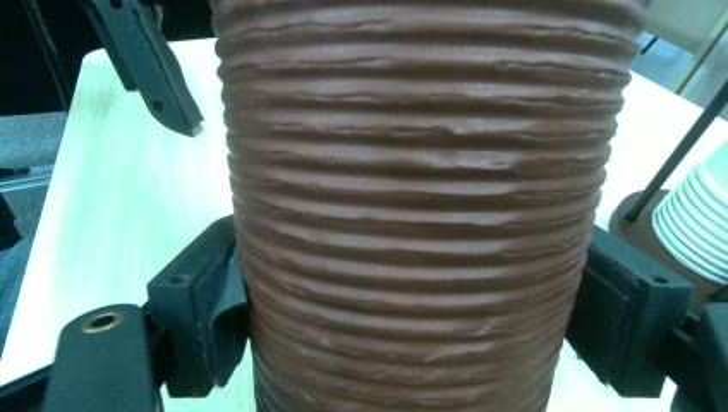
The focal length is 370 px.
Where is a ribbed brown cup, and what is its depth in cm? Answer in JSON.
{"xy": [421, 206], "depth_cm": 4.9}
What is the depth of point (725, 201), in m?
0.199
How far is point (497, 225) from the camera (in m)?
0.051
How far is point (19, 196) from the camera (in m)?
1.005
